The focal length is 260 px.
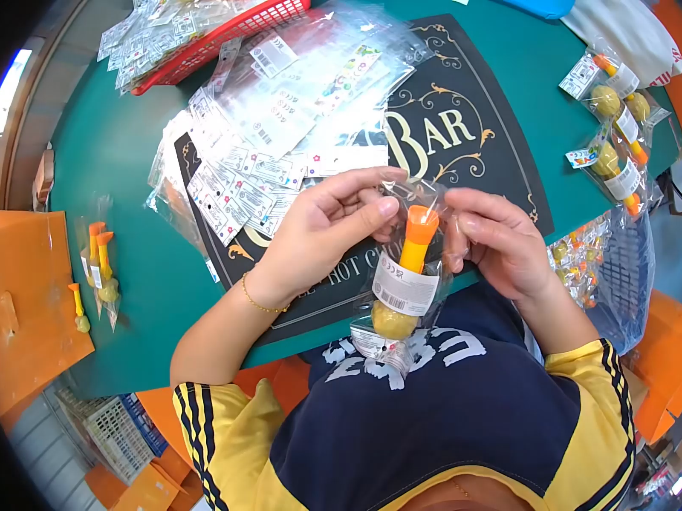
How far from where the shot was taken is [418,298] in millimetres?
198

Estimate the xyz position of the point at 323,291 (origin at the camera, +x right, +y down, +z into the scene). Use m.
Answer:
(-0.019, 0.039, 0.281)

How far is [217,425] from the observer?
0.21 m

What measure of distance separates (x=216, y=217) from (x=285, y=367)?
41.8 centimetres

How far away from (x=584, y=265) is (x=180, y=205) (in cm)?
100.7

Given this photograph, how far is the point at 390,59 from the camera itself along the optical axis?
21.8cm

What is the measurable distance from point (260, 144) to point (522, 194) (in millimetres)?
287

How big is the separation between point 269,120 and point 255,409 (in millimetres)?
320

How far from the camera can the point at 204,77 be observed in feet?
0.86

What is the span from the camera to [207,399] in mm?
234

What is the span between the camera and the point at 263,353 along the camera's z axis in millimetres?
303

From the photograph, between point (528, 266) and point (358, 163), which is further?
point (358, 163)

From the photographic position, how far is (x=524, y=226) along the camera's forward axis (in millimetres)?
176

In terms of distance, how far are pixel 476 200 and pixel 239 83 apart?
29.3 centimetres

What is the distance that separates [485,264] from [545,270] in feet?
0.21

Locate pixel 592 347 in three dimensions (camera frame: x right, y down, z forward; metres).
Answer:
(0.313, 0.118, 0.199)

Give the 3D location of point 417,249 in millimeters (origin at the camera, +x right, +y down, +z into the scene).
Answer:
(59, -4, 195)

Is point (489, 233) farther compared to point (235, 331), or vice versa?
point (235, 331)

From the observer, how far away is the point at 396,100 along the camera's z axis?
23.0cm

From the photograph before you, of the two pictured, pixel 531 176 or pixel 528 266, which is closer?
pixel 528 266

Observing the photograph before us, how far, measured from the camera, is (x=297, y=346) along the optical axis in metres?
0.30
